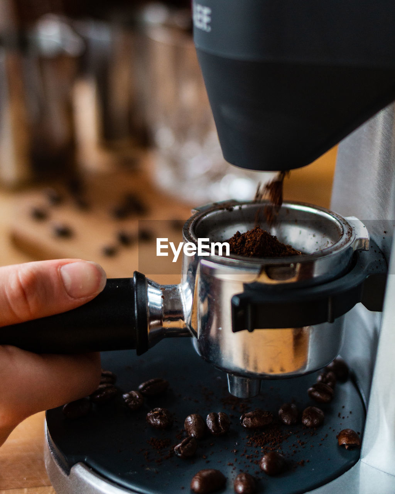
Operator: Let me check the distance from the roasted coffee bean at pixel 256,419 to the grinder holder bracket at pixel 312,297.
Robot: Roughly 0.070 meters.
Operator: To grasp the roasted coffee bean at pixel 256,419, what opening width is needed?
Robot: 0.008 meters, roughly.
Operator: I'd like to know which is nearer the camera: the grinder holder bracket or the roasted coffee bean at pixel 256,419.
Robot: That's the grinder holder bracket.
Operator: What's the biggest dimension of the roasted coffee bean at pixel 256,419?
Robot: About 0.013 meters, I think.
